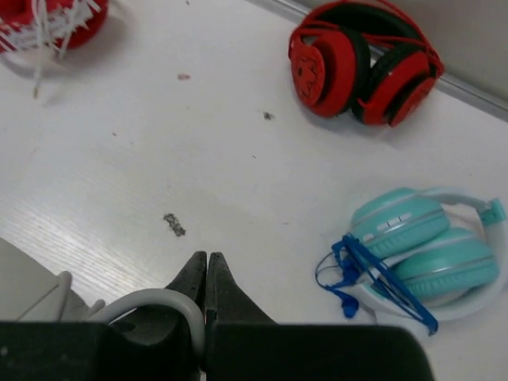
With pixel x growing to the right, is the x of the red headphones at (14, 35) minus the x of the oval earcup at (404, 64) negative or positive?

negative

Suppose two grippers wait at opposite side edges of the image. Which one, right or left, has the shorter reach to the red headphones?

left

